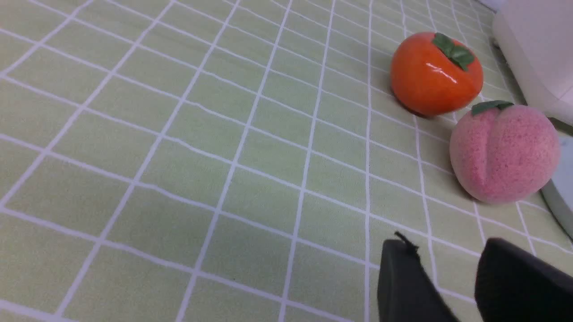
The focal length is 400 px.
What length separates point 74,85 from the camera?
0.822 ft

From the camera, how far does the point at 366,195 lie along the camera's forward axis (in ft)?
0.966

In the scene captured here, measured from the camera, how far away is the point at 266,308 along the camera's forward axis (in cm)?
20.3

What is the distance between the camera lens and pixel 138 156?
234 mm

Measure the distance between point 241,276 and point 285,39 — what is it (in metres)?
0.265

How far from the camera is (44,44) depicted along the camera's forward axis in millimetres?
264

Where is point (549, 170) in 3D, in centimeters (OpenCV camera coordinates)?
(17.9, 0.3, 28.0)

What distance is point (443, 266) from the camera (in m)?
0.277

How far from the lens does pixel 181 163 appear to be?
24.3 centimetres

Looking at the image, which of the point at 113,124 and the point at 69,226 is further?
the point at 113,124

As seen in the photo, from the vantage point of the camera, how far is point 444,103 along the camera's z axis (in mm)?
344

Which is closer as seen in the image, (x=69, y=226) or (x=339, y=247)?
(x=69, y=226)

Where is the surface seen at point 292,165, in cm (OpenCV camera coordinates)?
(0.3, -0.1, 28.3)

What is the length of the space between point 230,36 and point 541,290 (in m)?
0.331

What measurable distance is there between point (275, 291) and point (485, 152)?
0.607 ft

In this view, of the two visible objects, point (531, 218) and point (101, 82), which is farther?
point (531, 218)

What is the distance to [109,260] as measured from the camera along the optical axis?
7.38 inches

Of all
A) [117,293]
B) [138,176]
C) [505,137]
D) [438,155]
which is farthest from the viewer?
[438,155]

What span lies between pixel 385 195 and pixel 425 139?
0.094m

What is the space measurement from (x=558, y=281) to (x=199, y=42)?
1.025 ft

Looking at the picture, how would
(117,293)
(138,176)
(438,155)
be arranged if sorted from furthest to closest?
(438,155), (138,176), (117,293)

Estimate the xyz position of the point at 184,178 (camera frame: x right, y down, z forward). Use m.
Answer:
(-0.061, 0.007, 0.236)

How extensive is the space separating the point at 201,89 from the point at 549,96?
0.372 meters
